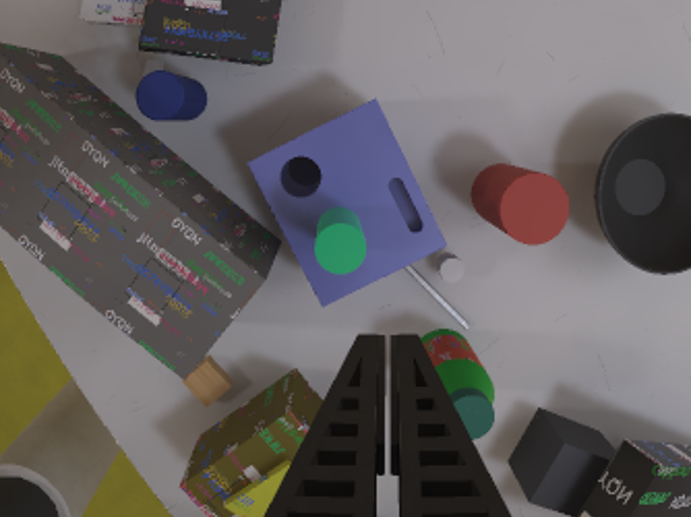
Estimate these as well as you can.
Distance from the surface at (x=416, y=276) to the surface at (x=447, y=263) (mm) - 28 millimeters
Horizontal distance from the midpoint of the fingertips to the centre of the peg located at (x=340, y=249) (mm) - 24 millimeters
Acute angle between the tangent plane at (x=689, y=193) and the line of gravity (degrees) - 43 deg
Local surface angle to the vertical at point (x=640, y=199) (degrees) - 90 deg
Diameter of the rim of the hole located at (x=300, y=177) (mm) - 24 millimeters
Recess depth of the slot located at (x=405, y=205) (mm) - 13 millimeters
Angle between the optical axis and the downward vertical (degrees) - 12 deg
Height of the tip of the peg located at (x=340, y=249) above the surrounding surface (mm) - 65 millimeters
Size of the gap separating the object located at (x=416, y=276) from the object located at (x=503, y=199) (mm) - 59 millimeters
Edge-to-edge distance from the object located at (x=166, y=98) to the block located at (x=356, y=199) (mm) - 51 millimeters
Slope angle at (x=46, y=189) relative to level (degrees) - 0 deg
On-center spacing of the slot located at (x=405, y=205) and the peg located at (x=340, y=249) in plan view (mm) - 42 millimeters
